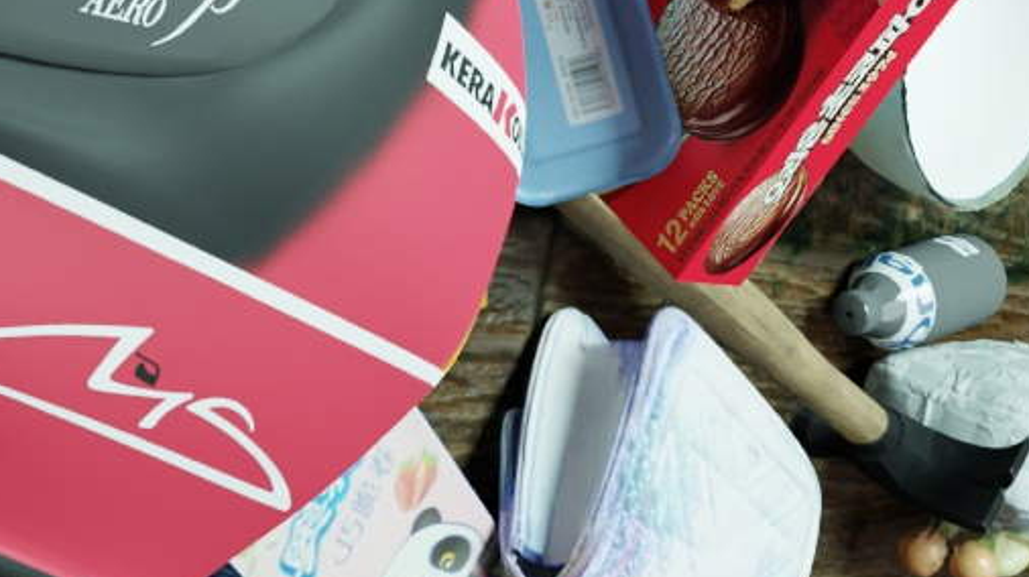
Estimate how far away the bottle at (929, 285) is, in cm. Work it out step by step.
Edge pixels: (832, 320), (1003, 263)
Physical size ~ 8.4 cm
Apparent size = sqrt((1003 - 832)**2 + (320 - 263)**2) = 180 px
Focal length ~ 1870 px
Depth = focal length * physical size / apparent size = 1870 * 8.4 / 180 = 87.3 cm
